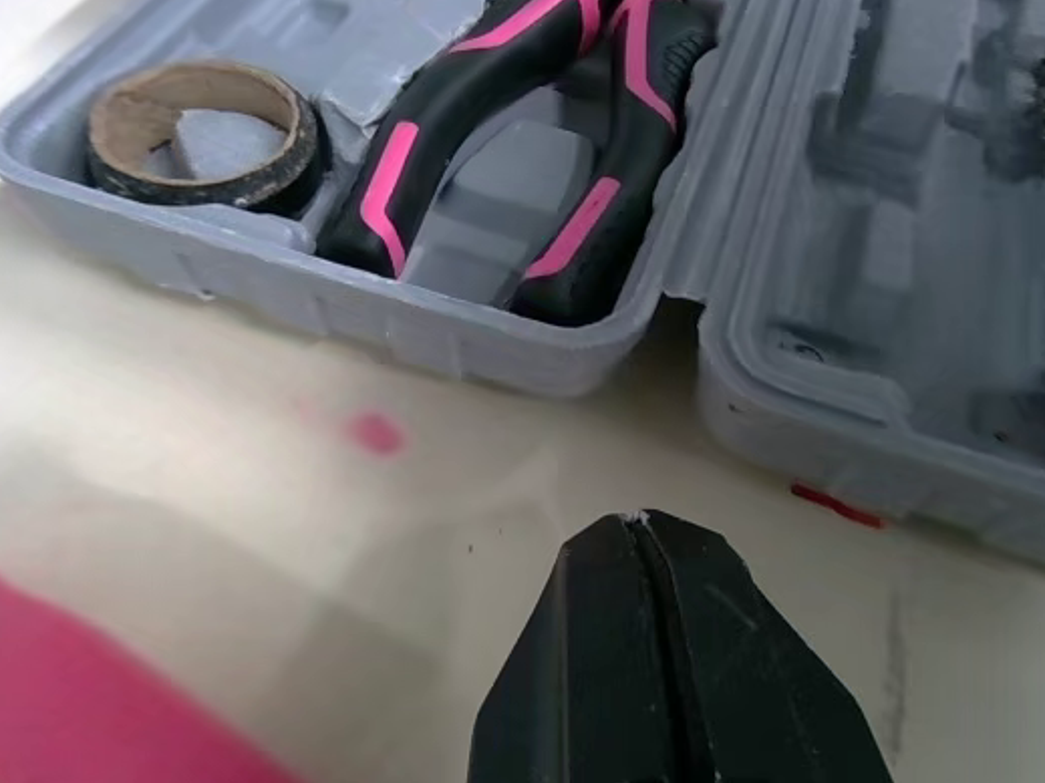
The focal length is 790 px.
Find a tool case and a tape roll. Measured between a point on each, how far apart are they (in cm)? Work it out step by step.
Tool case: pixel (868, 224), depth ≈ 15.3 cm
Tape roll: pixel (135, 117), depth ≈ 14.8 cm
Offset across the image ≈ 14.2 cm
Depth offset = 15.3 - 14.8 = 0.5 cm
Total distance = sqrt(offset across the image^2 + depth offset^2) = sqrt(14.2^2 + 0.5^2) = 14.2 cm
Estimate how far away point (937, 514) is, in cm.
12.3
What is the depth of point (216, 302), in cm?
14.0
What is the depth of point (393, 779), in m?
0.10
